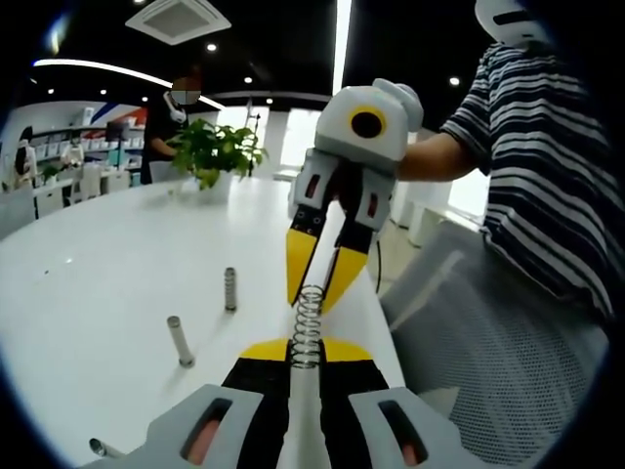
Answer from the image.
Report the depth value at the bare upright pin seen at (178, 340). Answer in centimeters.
Roughly 13.2 cm from the viewpoint.

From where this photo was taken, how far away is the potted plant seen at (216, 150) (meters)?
Somewhere near 0.639 m.

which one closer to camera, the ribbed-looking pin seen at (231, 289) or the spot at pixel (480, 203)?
the ribbed-looking pin seen at (231, 289)

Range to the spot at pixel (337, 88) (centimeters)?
Approximately 292.4 cm.

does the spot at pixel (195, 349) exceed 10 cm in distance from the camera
Yes

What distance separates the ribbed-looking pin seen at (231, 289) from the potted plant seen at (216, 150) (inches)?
roughly 24.2 in

